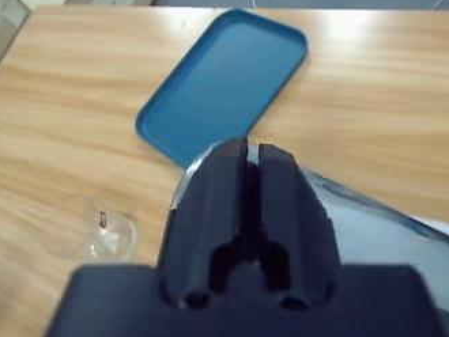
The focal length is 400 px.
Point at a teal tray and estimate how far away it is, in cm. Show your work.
Location: (219, 83)
Edges: (166, 155), (274, 22)
Size in the image = sqrt((274 - 166)^2 + (155 - 22)^2) = 171 px
Actual size ≈ 23.5 cm
Distance = focal length * actual size / size in the image = 400 * 23.5 / 171 = 55.0 cm
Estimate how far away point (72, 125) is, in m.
0.63
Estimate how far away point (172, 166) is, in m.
0.53
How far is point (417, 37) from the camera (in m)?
0.47
